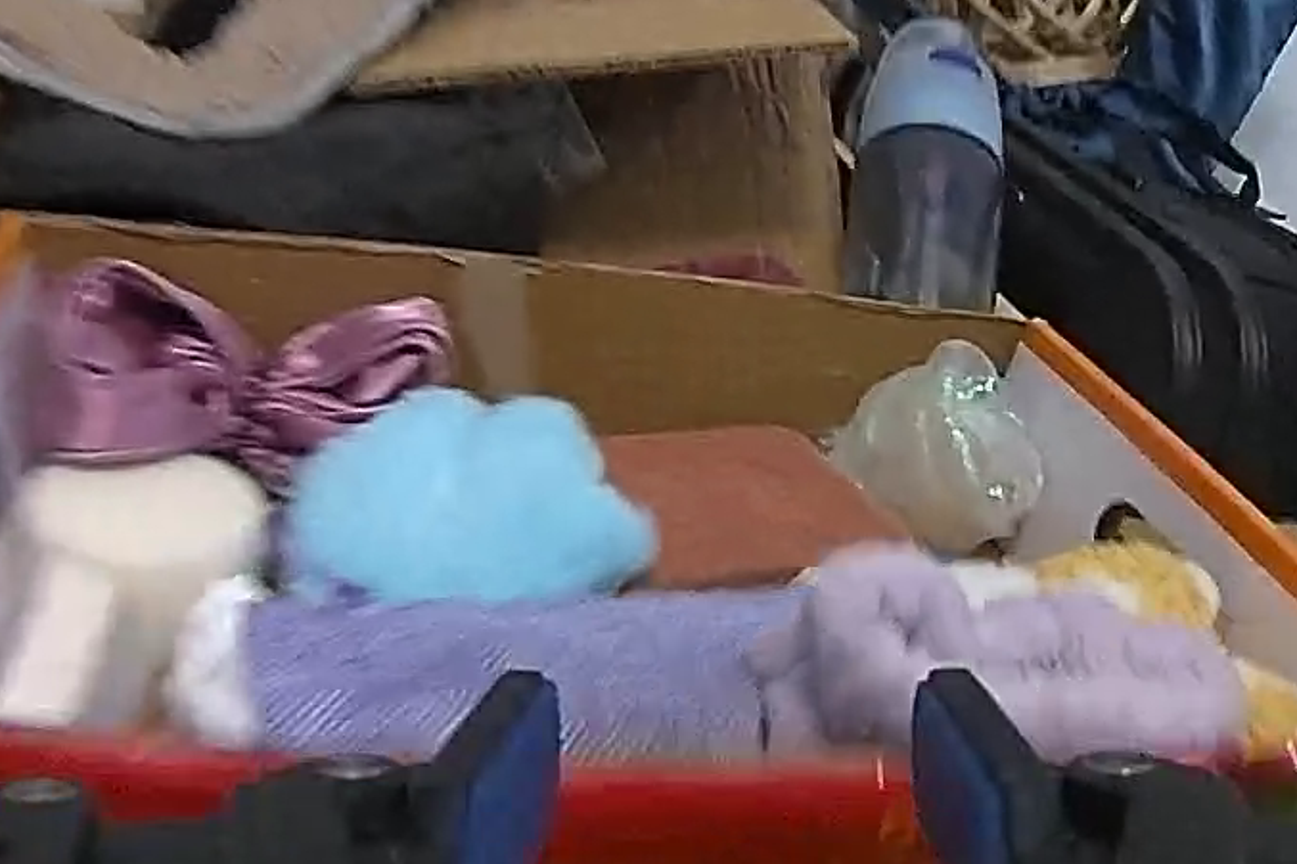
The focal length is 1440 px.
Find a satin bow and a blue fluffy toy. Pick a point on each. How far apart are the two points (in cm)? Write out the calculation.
Satin bow: at (240, 364), depth ~ 37.6 cm
Blue fluffy toy: at (458, 491), depth ~ 33.0 cm
Difference across the image ~ 7.7 cm
Depth difference = 37.6 - 33.0 = 4.6 cm
Distance = sqrt(difference across the image**2 + depth difference**2) = sqrt(7.7**2 + 4.6**2) = 9.0 cm
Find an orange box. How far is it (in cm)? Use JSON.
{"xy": [684, 863], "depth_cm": 23.0}
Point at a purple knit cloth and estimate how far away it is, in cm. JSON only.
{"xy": [598, 659], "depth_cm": 27.9}
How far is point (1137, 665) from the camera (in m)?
0.267
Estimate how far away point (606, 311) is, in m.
0.433
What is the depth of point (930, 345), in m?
0.466
